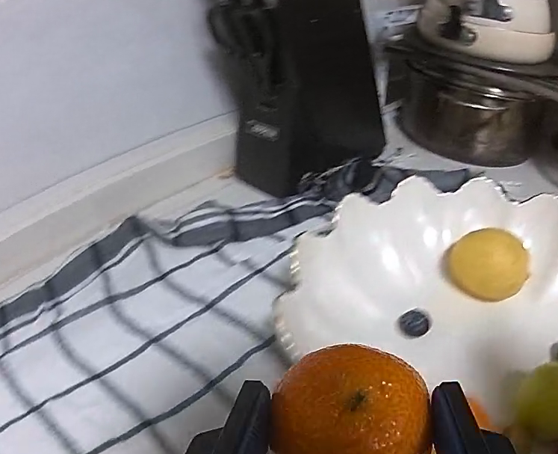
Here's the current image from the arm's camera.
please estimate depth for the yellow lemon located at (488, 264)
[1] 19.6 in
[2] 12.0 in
2
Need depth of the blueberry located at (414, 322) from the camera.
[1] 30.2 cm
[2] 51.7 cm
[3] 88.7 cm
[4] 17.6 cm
1
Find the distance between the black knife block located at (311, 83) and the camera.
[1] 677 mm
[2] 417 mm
2
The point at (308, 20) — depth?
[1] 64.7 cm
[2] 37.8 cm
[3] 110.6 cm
2
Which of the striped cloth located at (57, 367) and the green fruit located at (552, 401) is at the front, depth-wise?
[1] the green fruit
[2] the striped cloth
1
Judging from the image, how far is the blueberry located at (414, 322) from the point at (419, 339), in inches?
0.6 in
